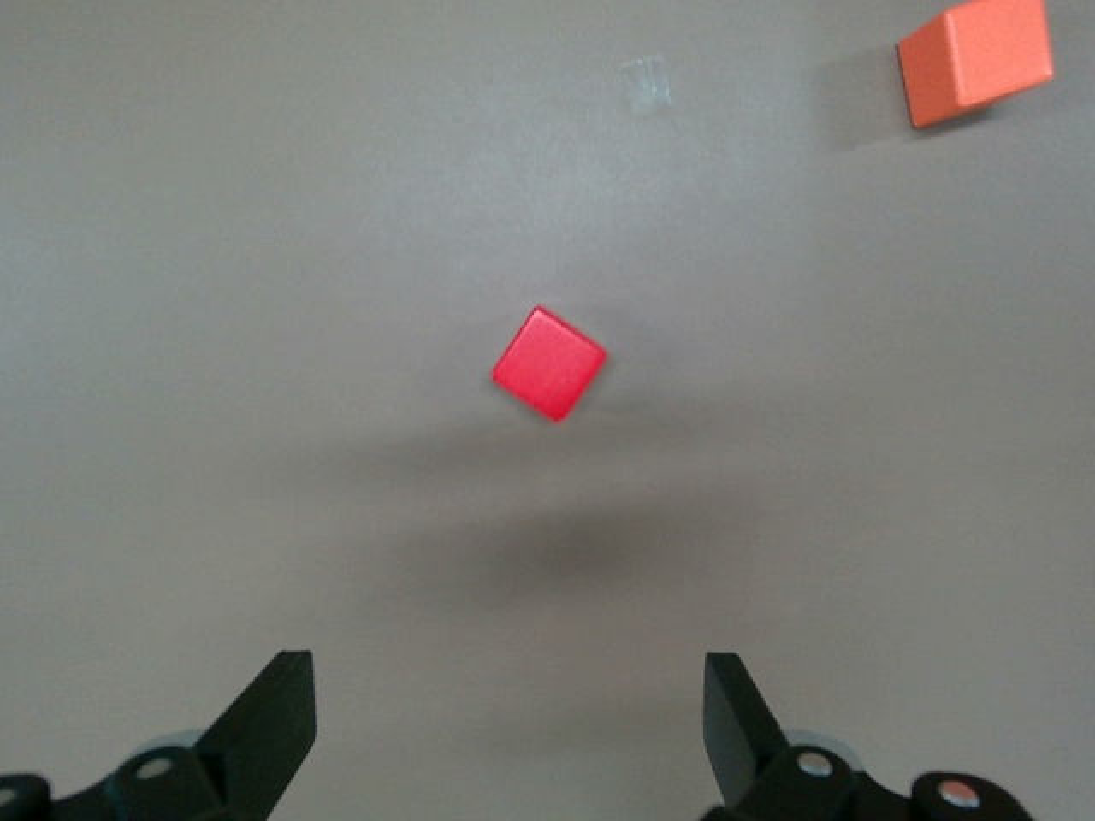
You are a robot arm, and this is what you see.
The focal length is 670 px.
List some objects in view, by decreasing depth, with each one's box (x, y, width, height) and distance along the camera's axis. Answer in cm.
1. clear tape piece: [623, 55, 48, 60], 38.6 cm
2. red cube: [493, 306, 114, 116], 36.9 cm
3. orange block: [898, 0, 156, 128], 34.4 cm

